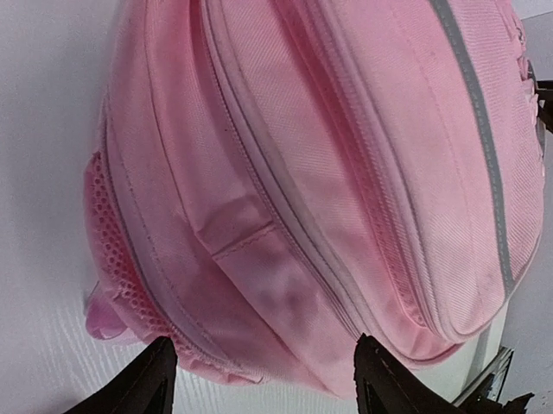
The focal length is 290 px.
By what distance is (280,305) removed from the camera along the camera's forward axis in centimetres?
15.1

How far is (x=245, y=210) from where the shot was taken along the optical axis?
14.7 centimetres

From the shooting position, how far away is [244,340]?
15.3cm

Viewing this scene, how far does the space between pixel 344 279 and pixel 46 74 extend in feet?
0.696

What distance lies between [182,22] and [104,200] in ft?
0.347

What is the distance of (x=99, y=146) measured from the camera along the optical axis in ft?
0.481

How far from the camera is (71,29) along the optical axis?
0.445 feet

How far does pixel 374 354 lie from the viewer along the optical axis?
7.7 centimetres

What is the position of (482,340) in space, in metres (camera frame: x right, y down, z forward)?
(0.400, 0.260, 0.409)

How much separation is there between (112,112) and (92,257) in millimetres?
83

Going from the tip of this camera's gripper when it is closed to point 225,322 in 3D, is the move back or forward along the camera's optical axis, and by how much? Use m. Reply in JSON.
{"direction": "forward", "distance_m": 0.057}

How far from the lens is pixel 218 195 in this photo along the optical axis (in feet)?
0.482

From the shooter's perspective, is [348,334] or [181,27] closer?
[181,27]

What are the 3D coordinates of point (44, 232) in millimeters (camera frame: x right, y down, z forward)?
(-129, 18, 135)

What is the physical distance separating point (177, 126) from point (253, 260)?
79 millimetres

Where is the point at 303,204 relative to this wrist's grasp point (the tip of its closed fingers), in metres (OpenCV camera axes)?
(0.016, -0.050, 0.046)

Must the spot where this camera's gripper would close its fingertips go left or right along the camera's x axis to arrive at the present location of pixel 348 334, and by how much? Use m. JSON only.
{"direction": "right", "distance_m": 0.048}

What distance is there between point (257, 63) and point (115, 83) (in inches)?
3.09

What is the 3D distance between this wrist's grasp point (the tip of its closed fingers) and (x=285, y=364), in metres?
0.079

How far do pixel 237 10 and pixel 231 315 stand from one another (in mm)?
156

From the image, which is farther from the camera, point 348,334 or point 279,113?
point 348,334

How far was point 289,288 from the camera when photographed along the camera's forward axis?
152 mm

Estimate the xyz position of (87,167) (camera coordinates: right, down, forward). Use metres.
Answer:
(-0.104, -0.019, 0.146)

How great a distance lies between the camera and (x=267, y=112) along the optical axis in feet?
0.425
